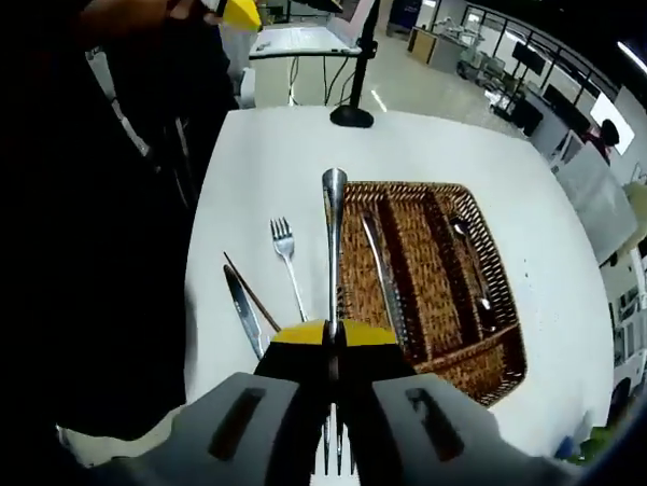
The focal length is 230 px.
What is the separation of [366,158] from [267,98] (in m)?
2.145

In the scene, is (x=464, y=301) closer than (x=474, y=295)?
Yes

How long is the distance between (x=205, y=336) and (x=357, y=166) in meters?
0.374

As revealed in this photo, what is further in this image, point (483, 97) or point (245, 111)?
point (483, 97)

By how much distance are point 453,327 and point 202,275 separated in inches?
14.03

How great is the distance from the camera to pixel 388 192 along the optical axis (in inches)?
12.47

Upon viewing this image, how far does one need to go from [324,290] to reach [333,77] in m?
3.062

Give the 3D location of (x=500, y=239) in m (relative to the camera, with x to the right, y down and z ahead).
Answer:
(0.349, 0.003, 0.353)

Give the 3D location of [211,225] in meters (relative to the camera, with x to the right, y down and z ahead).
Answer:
(-0.172, -0.023, 0.319)

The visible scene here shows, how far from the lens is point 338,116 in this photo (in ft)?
1.484

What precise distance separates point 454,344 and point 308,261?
239mm

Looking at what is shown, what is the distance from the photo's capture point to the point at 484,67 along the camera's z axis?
296.9 cm

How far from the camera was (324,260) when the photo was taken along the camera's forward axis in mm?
310

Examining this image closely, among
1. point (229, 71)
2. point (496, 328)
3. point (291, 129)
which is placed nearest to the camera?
point (496, 328)

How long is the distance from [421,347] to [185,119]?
2.030 feet

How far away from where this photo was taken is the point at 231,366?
233 millimetres

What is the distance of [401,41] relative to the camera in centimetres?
439.3

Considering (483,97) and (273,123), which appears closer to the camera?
(273,123)

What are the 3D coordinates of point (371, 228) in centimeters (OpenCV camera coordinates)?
(7.2, -2.1, 33.3)

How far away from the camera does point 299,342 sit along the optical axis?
95 mm

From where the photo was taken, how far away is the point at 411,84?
252.0cm

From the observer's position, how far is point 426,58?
3.105 meters

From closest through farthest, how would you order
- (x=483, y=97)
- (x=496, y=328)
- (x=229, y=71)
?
(x=496, y=328)
(x=229, y=71)
(x=483, y=97)
